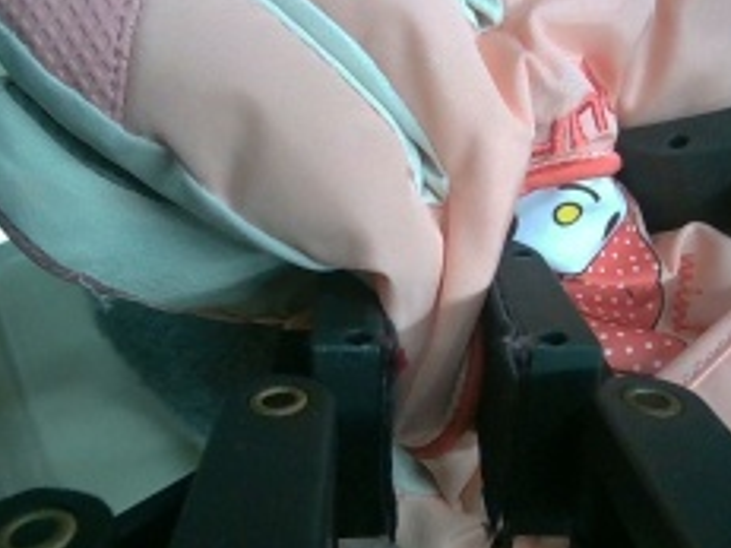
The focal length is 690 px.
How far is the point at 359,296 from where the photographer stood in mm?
83

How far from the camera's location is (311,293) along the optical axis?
0.09 metres

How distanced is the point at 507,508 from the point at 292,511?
31mm

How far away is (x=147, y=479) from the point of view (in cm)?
15.3

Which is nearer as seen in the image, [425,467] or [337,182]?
[337,182]

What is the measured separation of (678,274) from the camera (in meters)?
0.10

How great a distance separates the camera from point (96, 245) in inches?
3.03

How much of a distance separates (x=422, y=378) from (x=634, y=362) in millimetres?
29

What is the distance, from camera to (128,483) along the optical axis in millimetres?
152

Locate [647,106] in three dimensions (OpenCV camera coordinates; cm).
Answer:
(4.2, -2.5, 10.2)

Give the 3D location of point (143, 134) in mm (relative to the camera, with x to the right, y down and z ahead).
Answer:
(-23, -14, 69)

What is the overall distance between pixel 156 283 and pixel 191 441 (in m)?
0.09

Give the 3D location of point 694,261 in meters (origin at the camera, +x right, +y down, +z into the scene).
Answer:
(0.046, -0.002, 0.096)

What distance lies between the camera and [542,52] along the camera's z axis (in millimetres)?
83

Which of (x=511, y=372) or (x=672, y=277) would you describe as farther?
(x=672, y=277)

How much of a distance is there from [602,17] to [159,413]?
12.4 centimetres

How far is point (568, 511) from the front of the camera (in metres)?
0.08

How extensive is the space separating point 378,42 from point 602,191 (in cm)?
3.8

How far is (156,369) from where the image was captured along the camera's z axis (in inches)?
6.03

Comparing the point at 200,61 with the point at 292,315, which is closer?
the point at 200,61
